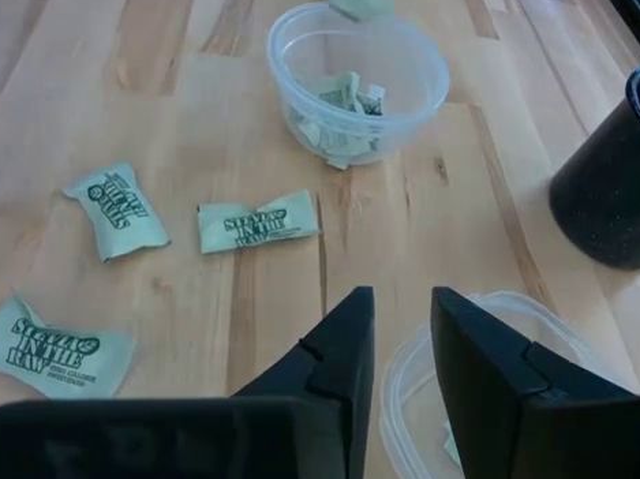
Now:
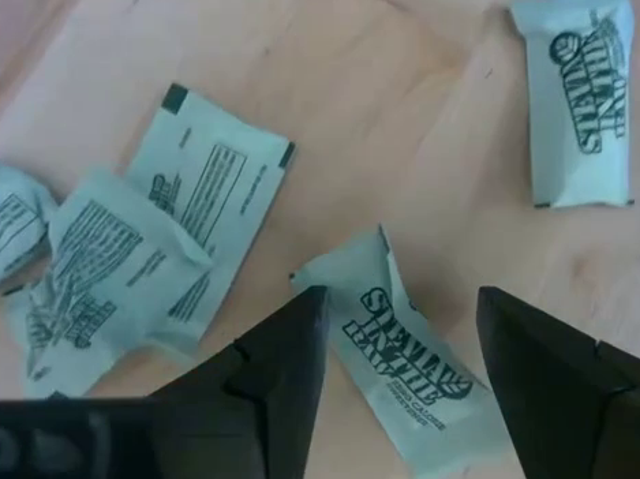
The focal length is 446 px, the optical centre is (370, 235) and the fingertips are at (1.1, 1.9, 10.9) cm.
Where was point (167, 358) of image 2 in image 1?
out of view
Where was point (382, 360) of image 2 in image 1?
[38, 359]
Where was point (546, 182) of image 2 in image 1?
[104, 249]
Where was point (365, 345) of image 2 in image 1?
[24, 359]
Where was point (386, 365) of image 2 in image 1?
[42, 359]
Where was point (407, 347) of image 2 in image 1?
[50, 338]
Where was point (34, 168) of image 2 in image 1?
out of view
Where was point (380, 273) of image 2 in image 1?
[21, 312]
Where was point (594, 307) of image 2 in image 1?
[174, 295]
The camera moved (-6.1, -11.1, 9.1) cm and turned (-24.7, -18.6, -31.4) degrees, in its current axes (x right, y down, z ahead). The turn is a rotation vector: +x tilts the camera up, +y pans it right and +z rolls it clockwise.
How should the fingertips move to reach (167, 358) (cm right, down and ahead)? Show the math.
Match in image 1: out of view, so can't triangulate
Estimated depth ~ 10.5 cm
Right of the camera = (x - centre x) * depth / focal length = (167 - 370) * 10.5 / 446 = -4.8 cm
Down from the camera = (y - centre y) * depth / focal length = (358 - 235) * 10.5 / 446 = 2.9 cm
From the fingertips = (right, down, depth) - fingertips = (-4.8, 2.9, 10.5) - (1.1, 1.9, 10.9) = (-5.9, 1.0, -0.4) cm
Between the fingers? no
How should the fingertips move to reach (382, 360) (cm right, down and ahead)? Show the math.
Match in image 1: (38, 359)
Lens distortion: small
Corrected for the turn = (38, 359) rotated by (24.7, 18.6, 31.4) degrees = (246, 33)
Shift in y = 33 - 360 = -327 px
Pixels from centre = 33 - 235 = -202 px
Depth = (focal length * move down - pixels from centre * move ahead) / shift = (446 * (-11.1) - (-202) * 9.1) / (-327) = (-4950.6 - (-1838.2)) / (-327) = -3112.4 / (-327) = 9.5 cm
Right of the camera = (x - centre x) * depth / focal length = (382 - 370) * 9.5 / 446 = 0.3 cm
Down from the camera = (y - centre y) * depth / focal length = (360 - 235) * 9.5 / 446 = 2.7 cm
From the fingertips = (right, down, depth) - fingertips = (0.3, 2.7, 9.5) - (1.1, 1.9, 10.9) = (-0.8, 0.8, -1.4) cm
Between the fingers? yes
